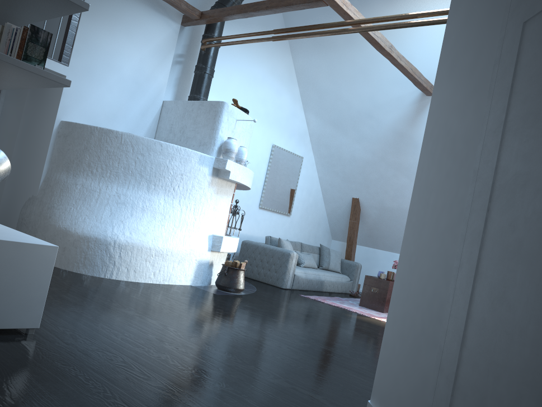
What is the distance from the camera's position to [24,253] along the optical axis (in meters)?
2.67

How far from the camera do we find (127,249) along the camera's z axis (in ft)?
17.3

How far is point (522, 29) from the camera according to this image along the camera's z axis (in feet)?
6.48

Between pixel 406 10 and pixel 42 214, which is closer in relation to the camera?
pixel 42 214

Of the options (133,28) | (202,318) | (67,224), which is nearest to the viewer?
(202,318)

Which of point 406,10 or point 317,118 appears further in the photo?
point 317,118

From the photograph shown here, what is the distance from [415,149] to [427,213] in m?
6.38

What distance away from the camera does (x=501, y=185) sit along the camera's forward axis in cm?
189

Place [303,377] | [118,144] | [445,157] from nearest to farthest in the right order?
1. [445,157]
2. [303,377]
3. [118,144]

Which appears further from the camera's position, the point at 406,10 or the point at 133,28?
the point at 406,10

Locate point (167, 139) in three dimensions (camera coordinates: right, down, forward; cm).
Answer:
(-140, -86, 672)

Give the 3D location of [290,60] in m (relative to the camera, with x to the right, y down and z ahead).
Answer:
(0.35, -2.64, 9.19)

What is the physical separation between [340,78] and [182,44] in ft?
9.71

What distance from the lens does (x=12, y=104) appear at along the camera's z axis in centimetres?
626

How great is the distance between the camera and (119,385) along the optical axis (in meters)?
2.30

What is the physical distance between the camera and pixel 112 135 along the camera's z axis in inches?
222

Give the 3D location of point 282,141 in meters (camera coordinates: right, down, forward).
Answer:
(0.21, -1.16, 9.32)

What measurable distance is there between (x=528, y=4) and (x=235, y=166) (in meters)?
4.53

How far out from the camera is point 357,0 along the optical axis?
7864 millimetres

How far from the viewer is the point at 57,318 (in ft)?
10.5

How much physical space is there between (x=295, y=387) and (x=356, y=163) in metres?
7.12

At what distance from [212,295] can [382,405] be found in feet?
10.7

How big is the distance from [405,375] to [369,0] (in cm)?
675
